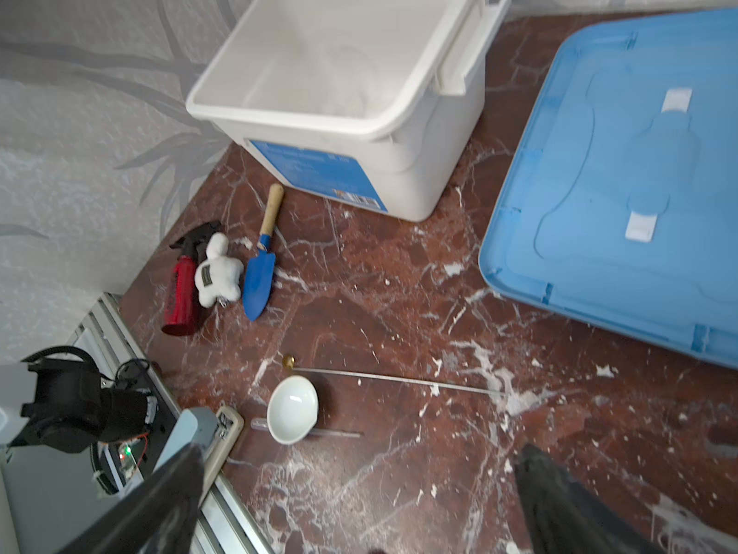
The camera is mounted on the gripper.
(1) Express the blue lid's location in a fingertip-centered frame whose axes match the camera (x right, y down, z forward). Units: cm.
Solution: 26.4, -8.9, 18.5
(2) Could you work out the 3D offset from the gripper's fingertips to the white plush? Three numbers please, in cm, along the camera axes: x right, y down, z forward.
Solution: -19.2, -6.3, 36.6
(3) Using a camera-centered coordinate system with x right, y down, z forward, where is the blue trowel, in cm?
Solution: -14.1, -1.8, 46.7
